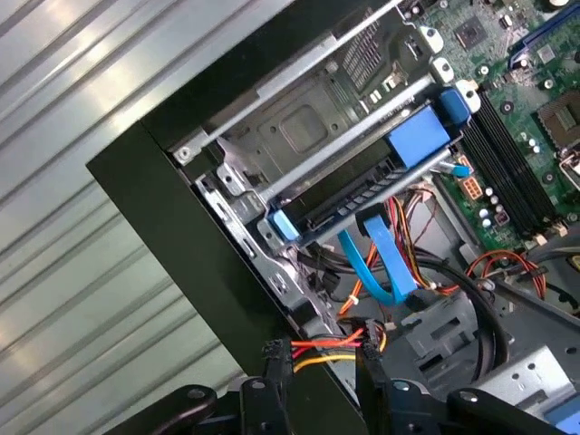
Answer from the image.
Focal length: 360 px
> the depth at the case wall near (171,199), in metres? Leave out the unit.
0.173
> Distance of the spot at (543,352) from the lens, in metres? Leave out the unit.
0.192
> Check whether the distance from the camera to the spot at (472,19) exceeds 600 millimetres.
No.
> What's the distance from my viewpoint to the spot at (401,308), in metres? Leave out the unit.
0.355
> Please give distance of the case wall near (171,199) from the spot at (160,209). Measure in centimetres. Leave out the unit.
0.7
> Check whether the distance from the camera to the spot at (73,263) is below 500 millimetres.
Yes.
